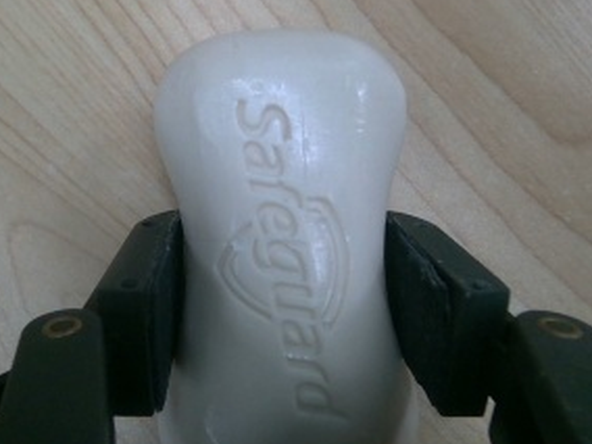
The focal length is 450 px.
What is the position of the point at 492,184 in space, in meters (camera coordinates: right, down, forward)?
(0.047, -0.009, 0.116)

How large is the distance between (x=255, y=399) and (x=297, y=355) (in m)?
0.011

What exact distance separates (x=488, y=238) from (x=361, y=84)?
5.4 cm

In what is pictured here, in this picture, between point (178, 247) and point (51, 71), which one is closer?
point (178, 247)

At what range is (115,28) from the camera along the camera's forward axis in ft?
0.355

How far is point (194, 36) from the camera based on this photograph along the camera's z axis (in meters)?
0.110

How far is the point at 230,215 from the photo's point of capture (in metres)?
0.080

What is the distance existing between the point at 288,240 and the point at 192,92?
0.031 meters

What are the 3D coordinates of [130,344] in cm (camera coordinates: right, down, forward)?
(-2.5, 1.9, 6.7)

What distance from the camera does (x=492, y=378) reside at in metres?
0.073

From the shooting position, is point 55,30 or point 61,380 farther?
point 55,30

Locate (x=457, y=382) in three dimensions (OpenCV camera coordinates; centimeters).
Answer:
(2.5, 2.5, 7.4)

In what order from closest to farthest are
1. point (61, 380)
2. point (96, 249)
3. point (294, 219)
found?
point (61, 380) < point (294, 219) < point (96, 249)

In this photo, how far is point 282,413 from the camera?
7.8 cm

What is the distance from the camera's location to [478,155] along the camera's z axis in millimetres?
116

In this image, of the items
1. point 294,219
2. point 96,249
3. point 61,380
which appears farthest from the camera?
point 96,249

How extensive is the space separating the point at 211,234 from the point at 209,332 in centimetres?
1.8

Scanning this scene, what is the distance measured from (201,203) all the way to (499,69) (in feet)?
0.273

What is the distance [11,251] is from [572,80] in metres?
0.144

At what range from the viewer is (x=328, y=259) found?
0.265 ft

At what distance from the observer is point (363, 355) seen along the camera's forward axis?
81 millimetres

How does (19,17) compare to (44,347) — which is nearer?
(44,347)

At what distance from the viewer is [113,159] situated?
0.106 meters
